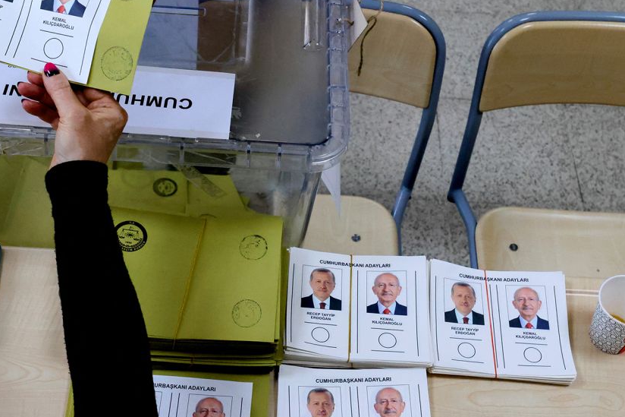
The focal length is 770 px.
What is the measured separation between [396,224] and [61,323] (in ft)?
2.22

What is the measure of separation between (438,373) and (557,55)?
650 millimetres

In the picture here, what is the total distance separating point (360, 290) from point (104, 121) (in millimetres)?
436

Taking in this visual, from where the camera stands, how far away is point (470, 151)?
153 cm

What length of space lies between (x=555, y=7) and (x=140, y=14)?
1.90 m

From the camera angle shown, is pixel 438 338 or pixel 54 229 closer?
pixel 54 229

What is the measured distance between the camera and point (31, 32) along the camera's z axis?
0.92 meters

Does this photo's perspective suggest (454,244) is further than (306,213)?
Yes

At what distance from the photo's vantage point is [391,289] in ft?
3.60

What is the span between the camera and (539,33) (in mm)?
1321

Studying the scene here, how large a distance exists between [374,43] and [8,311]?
29.3 inches

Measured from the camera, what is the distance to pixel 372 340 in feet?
3.44

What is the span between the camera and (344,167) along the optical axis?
84.1 inches

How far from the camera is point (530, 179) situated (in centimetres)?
215

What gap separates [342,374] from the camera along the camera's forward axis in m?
1.04

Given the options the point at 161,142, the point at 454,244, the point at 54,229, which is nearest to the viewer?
the point at 54,229

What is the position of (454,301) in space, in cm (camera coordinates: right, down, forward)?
(20, 13, 110)

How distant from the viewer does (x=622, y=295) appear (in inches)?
43.2

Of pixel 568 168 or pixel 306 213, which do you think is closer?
pixel 306 213

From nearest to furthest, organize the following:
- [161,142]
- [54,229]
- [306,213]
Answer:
[54,229], [161,142], [306,213]

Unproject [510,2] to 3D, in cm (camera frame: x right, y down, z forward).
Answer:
(65, -68, 247)

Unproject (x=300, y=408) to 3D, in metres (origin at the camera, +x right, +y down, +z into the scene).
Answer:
(-0.01, 0.26, 1.00)

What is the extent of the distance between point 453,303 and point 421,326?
0.22ft
